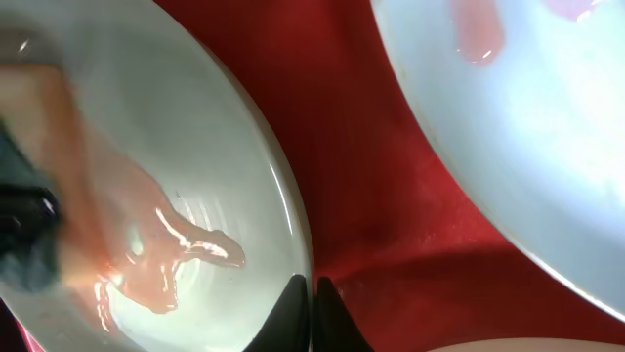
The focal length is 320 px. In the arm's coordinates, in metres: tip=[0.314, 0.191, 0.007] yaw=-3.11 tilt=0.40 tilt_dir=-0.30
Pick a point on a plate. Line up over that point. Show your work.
Plate: at (163, 101)
Going straight down, the gripper lands at: (324, 266)
Offset right in the image: about -0.058 m
Offset up in the image: about 0.053 m
Image right, in the arm's axes = (cos(yaw), sin(yaw)) = (cos(-3.11), sin(-3.11)) = (-1.000, -0.032)
Image up, in the arm's axes = (-sin(yaw), cos(yaw)) = (0.032, -1.000)
Move = offset right * image right + offset up * image up = -0.058 * (-1.000, -0.032) + 0.053 * (0.032, -1.000) = (0.060, -0.051) m
New position = tip + move = (0.314, 0.191) + (0.060, -0.051) = (0.374, 0.140) m
Length of the move = sqrt(0.060^2 + (-0.051)^2) = 0.079 m
Lined up to begin with (within 0.02 m)? 0.079 >= 0.02, so no
